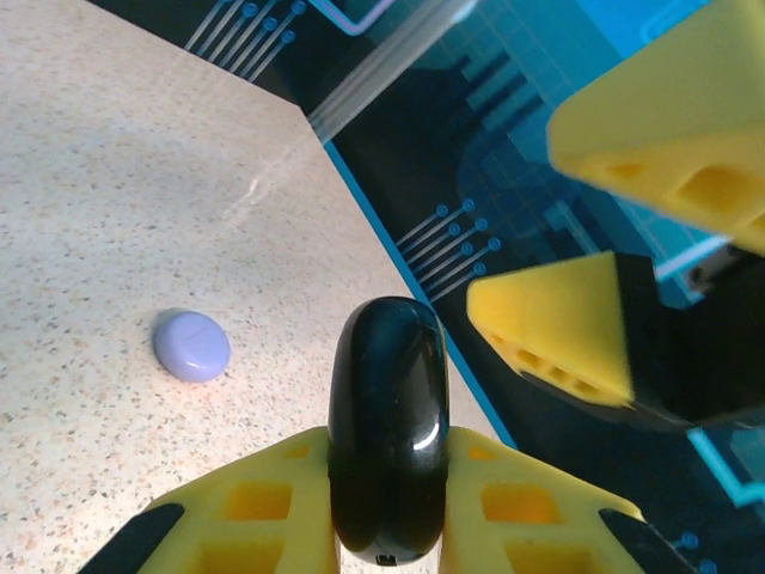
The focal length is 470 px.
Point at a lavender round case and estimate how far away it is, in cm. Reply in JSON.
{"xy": [191, 346], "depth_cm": 29.4}
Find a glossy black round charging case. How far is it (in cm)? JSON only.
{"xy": [387, 437], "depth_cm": 6.8}
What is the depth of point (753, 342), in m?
0.134
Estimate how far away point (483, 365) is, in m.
0.705
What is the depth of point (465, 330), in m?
0.717
